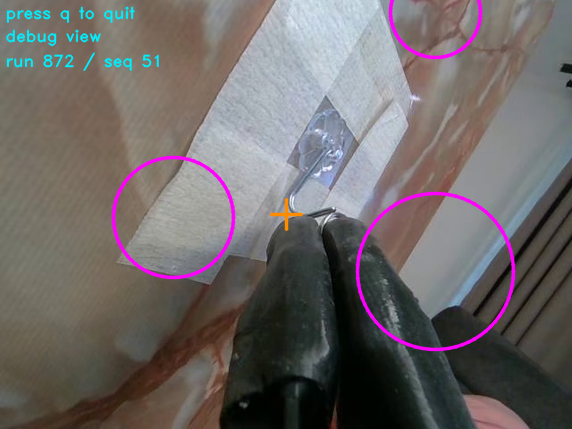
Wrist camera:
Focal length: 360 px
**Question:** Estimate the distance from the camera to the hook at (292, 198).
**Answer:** approx. 12.0 centimetres

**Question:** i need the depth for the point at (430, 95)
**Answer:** approx. 17.0 centimetres

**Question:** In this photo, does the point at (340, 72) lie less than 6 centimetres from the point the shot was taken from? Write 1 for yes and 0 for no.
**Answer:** 0

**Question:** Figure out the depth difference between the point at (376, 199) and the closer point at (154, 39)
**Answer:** approx. 11.1 centimetres

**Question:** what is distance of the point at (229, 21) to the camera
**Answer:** approx. 7.4 centimetres

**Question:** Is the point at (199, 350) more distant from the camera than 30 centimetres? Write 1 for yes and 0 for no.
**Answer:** 0

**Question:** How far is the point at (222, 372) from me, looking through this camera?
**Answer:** approx. 14.1 centimetres

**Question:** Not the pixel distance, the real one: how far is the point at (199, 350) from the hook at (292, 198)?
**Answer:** approx. 6.1 centimetres

